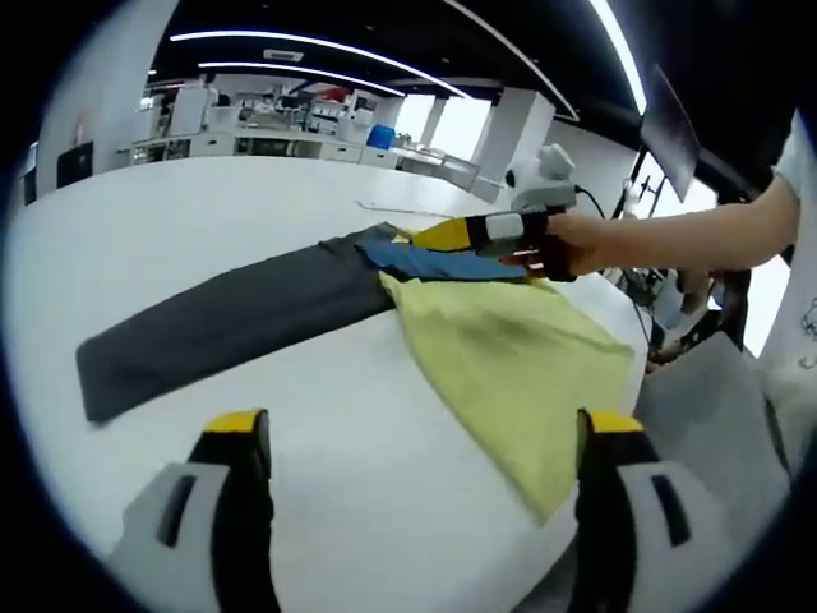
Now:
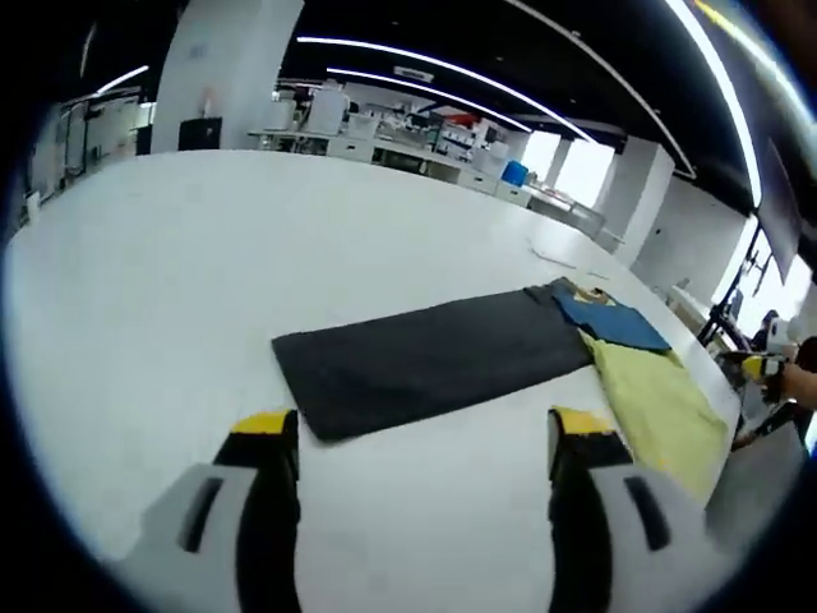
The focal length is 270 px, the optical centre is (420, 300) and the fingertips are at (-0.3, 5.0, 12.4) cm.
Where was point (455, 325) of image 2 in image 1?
[220, 295]
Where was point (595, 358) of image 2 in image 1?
[394, 299]
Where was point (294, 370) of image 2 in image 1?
[85, 370]
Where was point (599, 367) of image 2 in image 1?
[398, 307]
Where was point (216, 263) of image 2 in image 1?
out of view
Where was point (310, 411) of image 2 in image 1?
[92, 401]
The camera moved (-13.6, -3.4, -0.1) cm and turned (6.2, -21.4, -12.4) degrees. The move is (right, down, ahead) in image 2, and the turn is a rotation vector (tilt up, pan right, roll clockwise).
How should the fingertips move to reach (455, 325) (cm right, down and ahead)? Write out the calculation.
Match in image 1: (220, 295)
Lens distortion: too large to triangulate
Depth by eye ≈ 25.9 cm
Right of the camera = (x - centre x) * depth / focal length = (455 - 420) * 25.9 / 270 = 3.4 cm
Down from the camera = (y - centre y) * depth / focal length = (325 - 300) * 25.9 / 270 = 2.4 cm
Offset = (right, down, depth) - fingertips = (3.4, 2.4, 25.9) - (-0.3, 5.0, 12.4) = (3.7, -2.6, 13.5) cm
Is that point where the fingertips would close? no
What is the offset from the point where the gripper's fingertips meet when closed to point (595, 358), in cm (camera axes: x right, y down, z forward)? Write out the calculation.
Match in image 1: (394, 299)
Lens distortion: too large to triangulate
Depth by eye ≈ 27.2 cm
Right of the camera ≈ 21.3 cm
Down from the camera ≈ 7.0 cm
Offset = (right, down, depth) - fingertips = (21.3, 7.0, 27.2) - (-0.3, 5.0, 12.4) = (21.6, 2.0, 14.8) cm
Is that point where the fingertips would close? no
